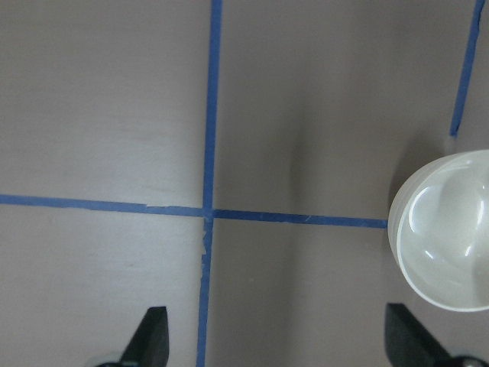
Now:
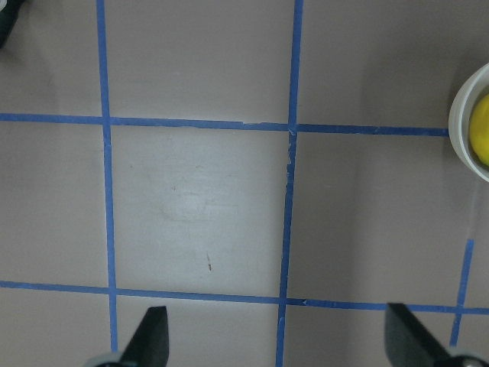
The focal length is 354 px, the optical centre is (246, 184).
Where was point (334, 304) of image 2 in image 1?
out of view
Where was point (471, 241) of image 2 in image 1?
hidden
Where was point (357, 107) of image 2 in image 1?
[285, 192]
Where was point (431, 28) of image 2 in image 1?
[374, 106]
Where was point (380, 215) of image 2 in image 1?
[309, 313]
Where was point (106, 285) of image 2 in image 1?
out of view
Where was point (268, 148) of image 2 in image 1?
[178, 236]
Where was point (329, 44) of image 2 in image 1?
[253, 118]
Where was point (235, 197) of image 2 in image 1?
[138, 291]
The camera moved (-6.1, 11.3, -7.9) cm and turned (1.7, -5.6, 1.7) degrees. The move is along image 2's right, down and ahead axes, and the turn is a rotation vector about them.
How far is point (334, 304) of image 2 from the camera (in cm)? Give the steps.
In image 1: out of view, so can't triangulate
Depth ≈ 49.2 cm
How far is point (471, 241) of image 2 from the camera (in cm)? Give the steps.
In image 1: hidden, so can't triangulate
Depth ≈ 46.4 cm
